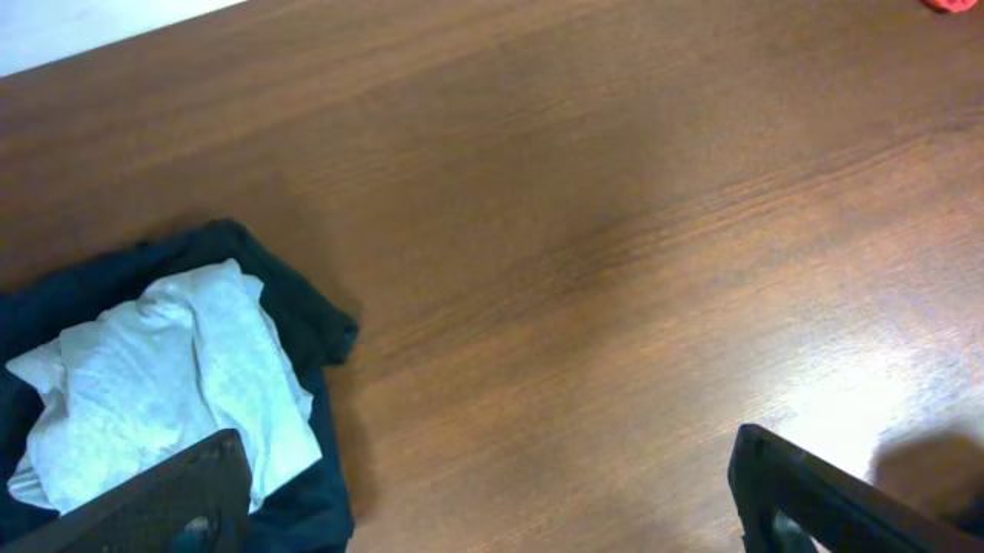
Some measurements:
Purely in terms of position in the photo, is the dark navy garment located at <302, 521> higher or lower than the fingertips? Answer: The dark navy garment located at <302, 521> is lower in the photo.
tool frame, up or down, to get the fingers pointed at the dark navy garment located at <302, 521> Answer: It's down in the gripper's frame.
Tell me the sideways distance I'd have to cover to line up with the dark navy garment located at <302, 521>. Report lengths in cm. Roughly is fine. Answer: Best guess: 14 cm to the left.
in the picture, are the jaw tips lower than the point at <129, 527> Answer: No.
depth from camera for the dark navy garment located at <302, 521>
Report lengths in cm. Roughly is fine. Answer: Close to 37 cm.
